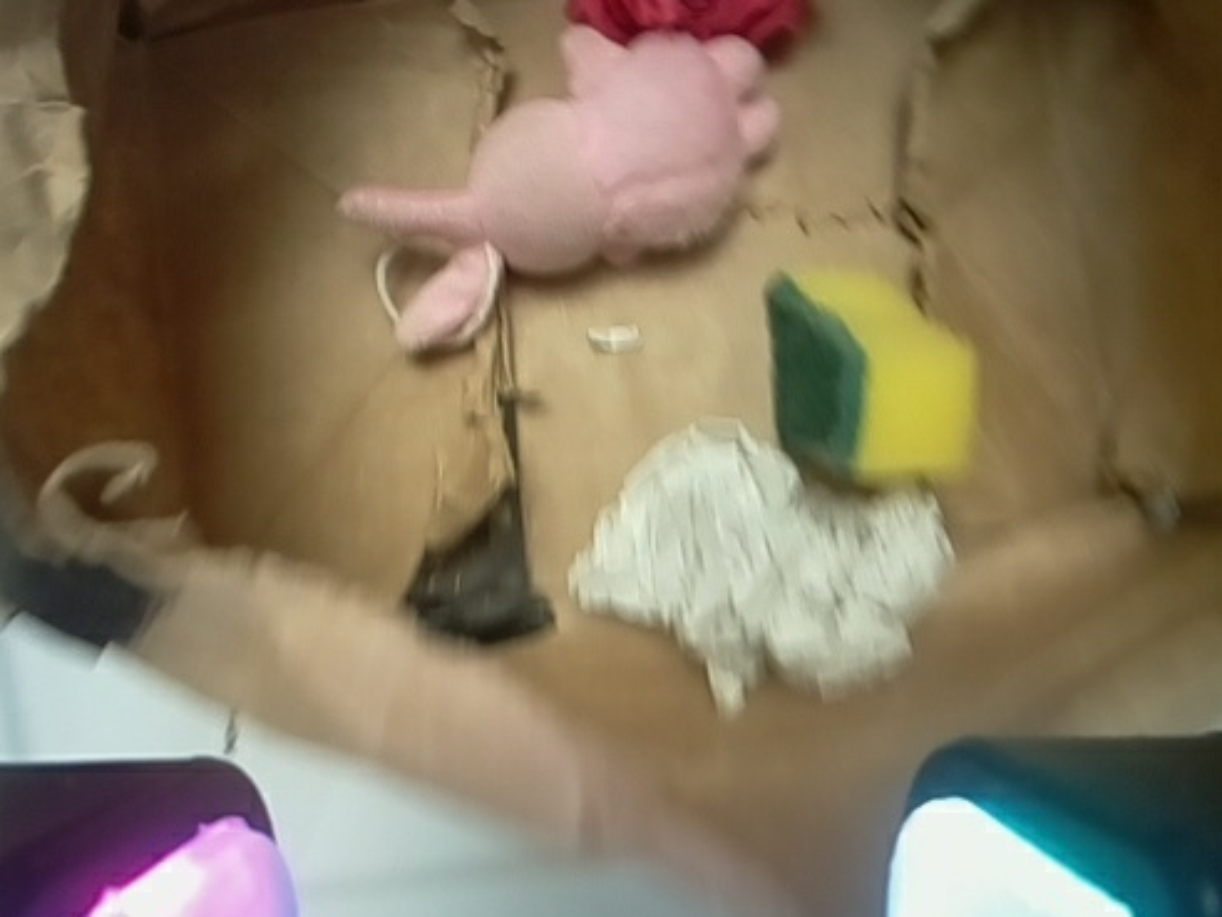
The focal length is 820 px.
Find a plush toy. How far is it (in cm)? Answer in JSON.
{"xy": [612, 170], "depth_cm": 17.3}
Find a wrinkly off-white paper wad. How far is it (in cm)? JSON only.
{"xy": [763, 557], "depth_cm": 15.7}
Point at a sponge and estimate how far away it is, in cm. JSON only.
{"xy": [875, 376], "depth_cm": 15.3}
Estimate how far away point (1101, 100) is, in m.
0.201
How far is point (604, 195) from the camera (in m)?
0.176
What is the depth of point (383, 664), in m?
0.090
